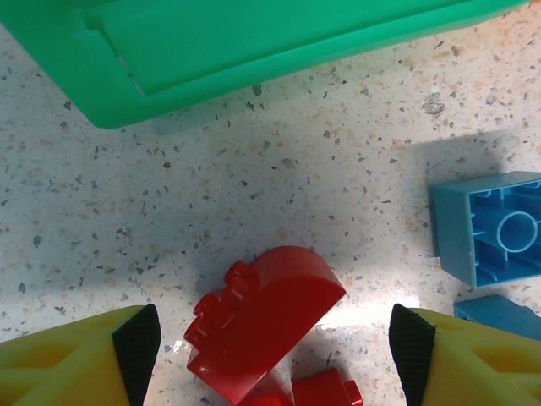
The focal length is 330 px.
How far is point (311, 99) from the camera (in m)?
0.115
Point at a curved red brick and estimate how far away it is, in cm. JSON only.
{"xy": [270, 313], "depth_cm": 9.4}
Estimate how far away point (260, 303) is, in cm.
9.4
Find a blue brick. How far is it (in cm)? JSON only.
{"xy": [490, 228], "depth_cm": 10.4}
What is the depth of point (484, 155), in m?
0.121
